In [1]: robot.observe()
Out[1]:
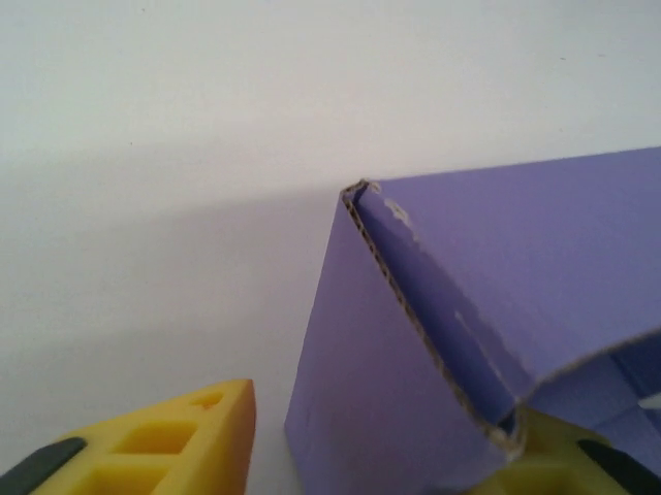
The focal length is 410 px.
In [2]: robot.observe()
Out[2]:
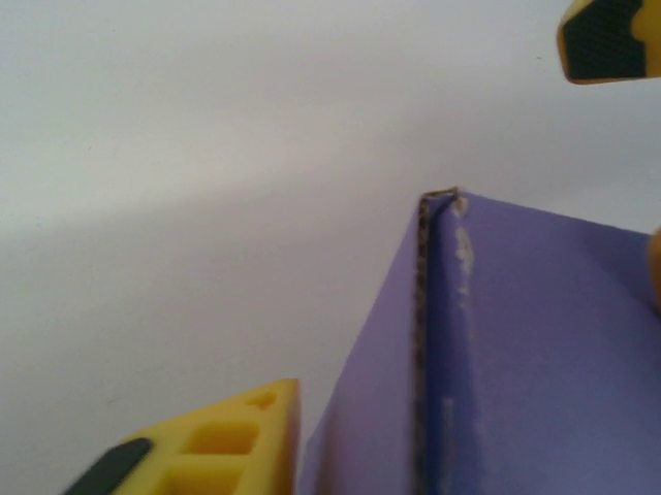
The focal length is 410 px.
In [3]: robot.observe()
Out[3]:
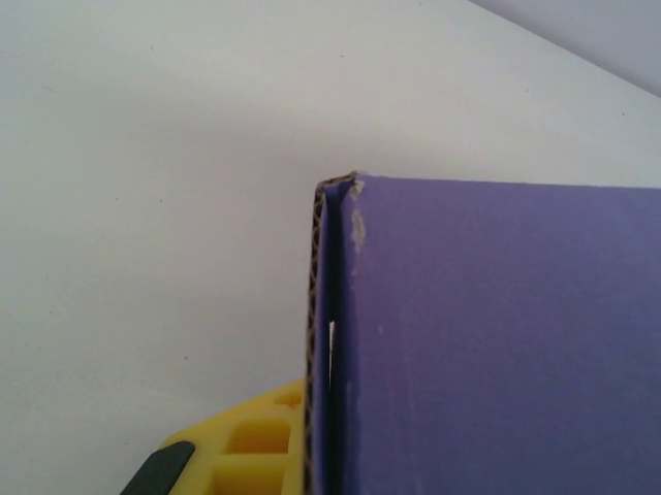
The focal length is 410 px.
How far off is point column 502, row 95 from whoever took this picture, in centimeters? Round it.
Maybe 37 centimeters.
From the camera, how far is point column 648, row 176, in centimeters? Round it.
Point column 648, row 176 sits about 39 centimeters away.
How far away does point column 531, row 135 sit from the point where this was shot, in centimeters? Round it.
About 35 centimeters from the camera.
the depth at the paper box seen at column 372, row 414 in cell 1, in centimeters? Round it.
Depth: 7 centimeters.
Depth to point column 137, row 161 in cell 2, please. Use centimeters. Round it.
Point column 137, row 161 in cell 2 sits about 18 centimeters away.
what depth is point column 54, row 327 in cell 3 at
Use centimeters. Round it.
The depth is 17 centimeters.
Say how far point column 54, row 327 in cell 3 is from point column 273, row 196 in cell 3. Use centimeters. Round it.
About 12 centimeters.
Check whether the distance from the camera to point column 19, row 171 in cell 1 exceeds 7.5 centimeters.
Yep
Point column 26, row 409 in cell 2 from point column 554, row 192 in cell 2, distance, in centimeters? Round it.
Roughly 25 centimeters.
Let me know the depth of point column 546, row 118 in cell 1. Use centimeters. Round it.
Approximately 28 centimeters.
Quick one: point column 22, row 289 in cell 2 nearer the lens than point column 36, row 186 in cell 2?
Yep
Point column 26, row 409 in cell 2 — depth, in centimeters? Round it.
12 centimeters from the camera.
